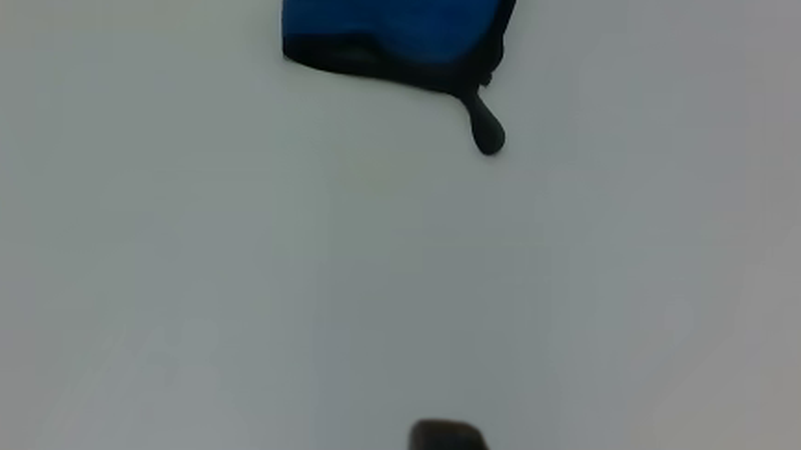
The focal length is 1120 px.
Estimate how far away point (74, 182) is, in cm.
55.6
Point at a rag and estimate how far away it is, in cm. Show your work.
Location: (402, 2)
Edges: (282, 21), (502, 44)
Size in the image = √((502 - 282)² + (44 - 21)²) = 221 px
Actual size ≈ 11.5 cm
Distance = focal length × actual size / size in the image = 1120 × 11.5 / 221 = 58.3 cm
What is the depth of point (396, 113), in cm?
57.8
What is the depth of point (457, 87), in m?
0.581
